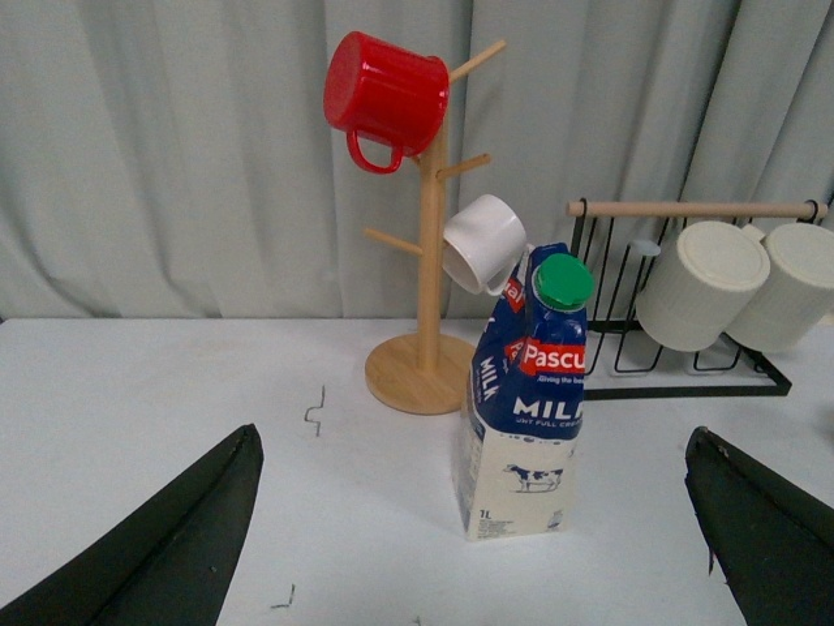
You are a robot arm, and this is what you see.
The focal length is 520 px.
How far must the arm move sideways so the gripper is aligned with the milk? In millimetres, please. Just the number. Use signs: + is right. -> +54
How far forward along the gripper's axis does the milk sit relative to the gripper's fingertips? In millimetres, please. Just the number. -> 153
